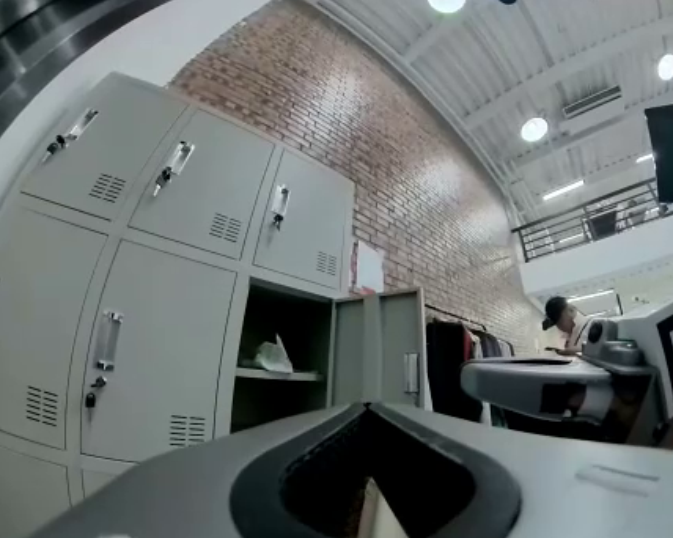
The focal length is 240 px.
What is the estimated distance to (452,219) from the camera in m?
2.373

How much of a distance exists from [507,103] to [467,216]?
2653mm

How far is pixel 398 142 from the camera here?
217.3 cm

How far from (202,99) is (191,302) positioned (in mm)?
1199

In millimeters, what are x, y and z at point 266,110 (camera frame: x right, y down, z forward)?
(-430, -951, 1298)

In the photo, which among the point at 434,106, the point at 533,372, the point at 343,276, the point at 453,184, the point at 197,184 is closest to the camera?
the point at 533,372

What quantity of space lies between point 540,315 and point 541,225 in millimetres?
1971

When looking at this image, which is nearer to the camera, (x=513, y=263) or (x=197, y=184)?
(x=197, y=184)

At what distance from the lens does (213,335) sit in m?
0.461

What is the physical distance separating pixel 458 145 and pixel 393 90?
165.6cm

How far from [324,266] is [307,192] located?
24.4 centimetres

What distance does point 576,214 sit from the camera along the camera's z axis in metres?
3.443

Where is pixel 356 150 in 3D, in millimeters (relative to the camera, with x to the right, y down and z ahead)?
(134, -891, 1697)

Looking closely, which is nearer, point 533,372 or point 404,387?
point 533,372

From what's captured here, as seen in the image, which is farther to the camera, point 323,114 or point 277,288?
point 323,114

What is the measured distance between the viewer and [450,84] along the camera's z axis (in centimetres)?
323.1

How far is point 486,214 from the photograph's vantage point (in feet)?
10.908

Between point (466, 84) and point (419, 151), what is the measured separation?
2361 mm

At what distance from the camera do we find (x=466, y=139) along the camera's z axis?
393.3 cm

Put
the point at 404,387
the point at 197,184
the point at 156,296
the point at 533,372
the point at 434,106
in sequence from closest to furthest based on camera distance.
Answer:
1. the point at 533,372
2. the point at 156,296
3. the point at 404,387
4. the point at 197,184
5. the point at 434,106

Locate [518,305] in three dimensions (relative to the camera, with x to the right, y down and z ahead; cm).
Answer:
(295.0, 55.0, 319.1)

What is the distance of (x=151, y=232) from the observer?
0.447 meters

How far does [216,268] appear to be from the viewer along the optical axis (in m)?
0.511
